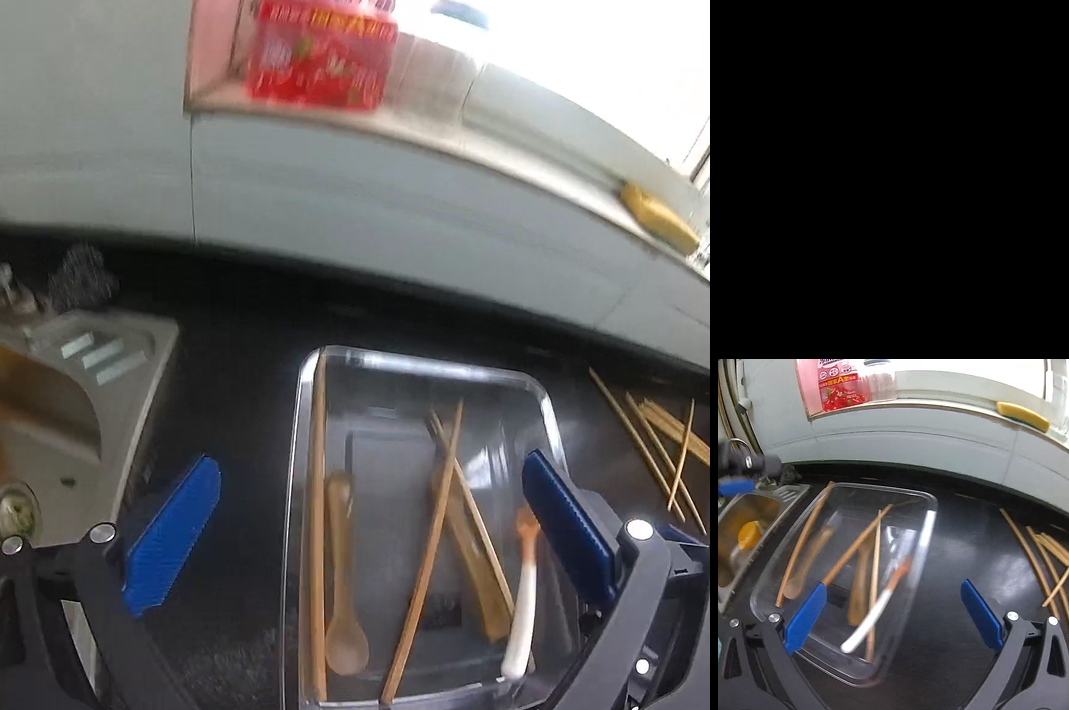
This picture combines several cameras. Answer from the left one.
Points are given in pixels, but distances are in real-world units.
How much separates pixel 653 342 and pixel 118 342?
619 millimetres

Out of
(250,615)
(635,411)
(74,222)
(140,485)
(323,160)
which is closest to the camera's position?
(250,615)

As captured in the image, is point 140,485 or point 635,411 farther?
point 635,411

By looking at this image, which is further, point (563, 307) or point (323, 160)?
point (563, 307)

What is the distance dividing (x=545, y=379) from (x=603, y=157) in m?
0.25

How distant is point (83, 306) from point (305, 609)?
0.973ft

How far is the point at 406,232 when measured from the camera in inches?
11.84

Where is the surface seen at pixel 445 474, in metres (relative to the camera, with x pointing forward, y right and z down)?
(0.263, 0.067, 0.089)

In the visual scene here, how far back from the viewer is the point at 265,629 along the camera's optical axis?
0.18 meters

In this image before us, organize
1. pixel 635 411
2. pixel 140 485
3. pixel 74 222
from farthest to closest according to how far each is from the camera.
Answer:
pixel 635 411 → pixel 74 222 → pixel 140 485

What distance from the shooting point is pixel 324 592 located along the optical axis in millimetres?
201

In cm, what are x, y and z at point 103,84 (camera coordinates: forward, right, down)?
(18.6, -20.4, -21.4)

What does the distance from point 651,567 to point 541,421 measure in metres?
0.25

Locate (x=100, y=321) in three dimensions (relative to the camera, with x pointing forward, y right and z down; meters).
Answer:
(0.280, -0.231, -0.029)

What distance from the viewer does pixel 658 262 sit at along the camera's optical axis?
287mm

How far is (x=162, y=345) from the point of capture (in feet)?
0.92

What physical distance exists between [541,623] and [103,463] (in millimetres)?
352

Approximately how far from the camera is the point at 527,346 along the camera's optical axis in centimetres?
38.3

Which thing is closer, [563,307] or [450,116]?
[450,116]

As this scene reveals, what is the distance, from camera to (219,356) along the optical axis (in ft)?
0.97

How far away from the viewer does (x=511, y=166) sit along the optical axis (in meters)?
0.25

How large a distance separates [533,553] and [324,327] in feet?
0.87

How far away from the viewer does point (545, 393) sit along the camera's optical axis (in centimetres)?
28.8
